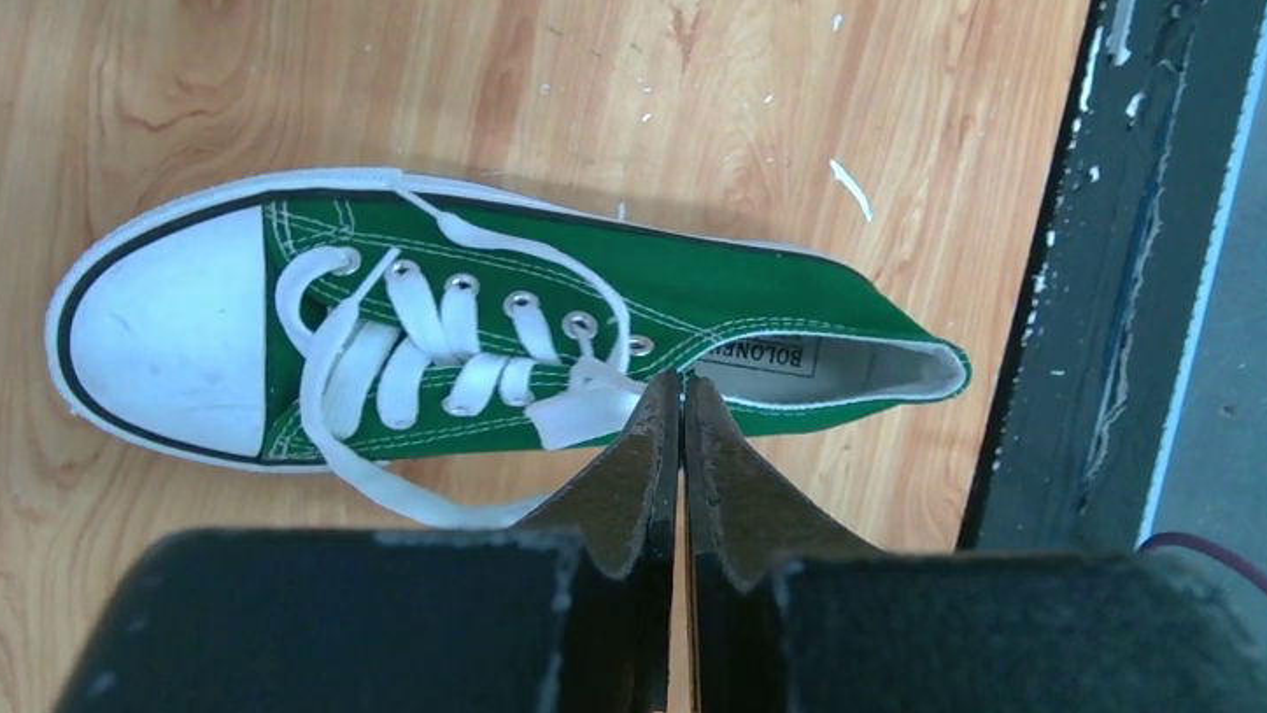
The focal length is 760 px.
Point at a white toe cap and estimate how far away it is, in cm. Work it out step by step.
Location: (163, 333)
Opposite edges: (160, 239), (160, 445)
Size in pixels = 445 - 239 = 206 px
Actual size ~ 6.4 cm
Depth = focal length * actual size / size in pixels = 760 * 6.4 / 206 = 23.6 cm
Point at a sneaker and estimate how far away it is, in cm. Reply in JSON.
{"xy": [333, 319], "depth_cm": 22.9}
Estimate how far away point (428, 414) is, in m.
0.24
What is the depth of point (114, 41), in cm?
22.9
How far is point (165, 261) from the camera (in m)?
0.23
